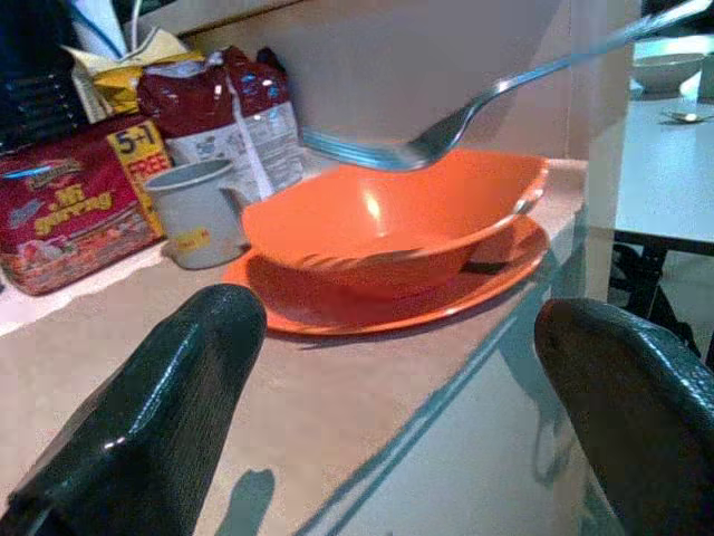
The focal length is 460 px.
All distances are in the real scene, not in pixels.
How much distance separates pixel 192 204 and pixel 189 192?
11mm

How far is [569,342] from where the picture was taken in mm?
90

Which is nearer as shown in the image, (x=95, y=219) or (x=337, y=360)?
(x=337, y=360)

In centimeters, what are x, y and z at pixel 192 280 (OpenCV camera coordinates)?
(-14.3, 1.0, 38.3)

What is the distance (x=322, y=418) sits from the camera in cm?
22.2

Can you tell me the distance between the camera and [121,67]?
1.735 ft

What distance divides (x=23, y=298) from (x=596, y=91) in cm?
52.3

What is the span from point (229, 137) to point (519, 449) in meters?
0.436

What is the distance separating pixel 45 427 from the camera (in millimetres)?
256

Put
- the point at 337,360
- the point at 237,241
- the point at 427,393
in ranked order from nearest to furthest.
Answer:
the point at 427,393
the point at 337,360
the point at 237,241

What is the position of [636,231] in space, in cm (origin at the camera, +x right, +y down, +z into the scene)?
(28.7, -3.9, 47.2)

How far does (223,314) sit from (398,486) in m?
0.227

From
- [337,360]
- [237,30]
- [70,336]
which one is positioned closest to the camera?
[337,360]

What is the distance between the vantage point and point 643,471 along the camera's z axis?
0.070 m

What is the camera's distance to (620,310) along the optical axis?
0.274ft

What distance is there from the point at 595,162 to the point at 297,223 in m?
0.251

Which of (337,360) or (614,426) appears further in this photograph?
(337,360)

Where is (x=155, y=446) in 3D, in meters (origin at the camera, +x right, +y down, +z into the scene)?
(-0.027, 0.023, 0.060)

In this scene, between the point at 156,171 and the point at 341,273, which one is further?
the point at 156,171

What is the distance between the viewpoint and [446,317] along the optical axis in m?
0.270

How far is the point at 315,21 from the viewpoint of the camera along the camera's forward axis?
0.484 meters

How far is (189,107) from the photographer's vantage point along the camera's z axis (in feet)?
1.543

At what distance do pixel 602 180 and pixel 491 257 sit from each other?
167 millimetres
